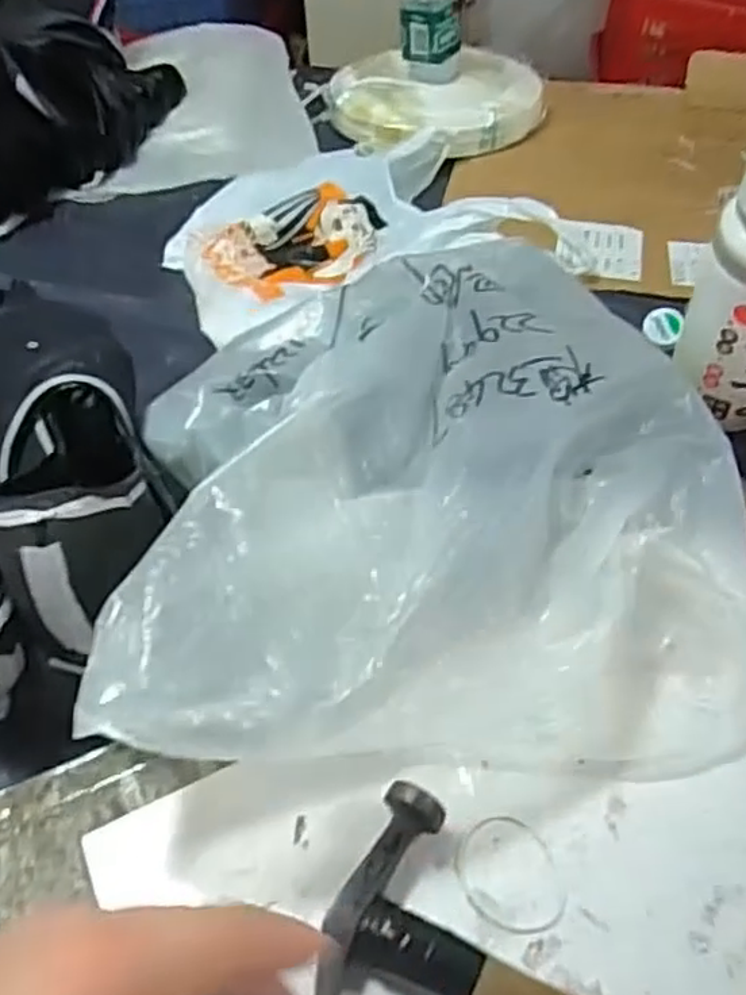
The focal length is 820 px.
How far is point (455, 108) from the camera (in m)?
0.91
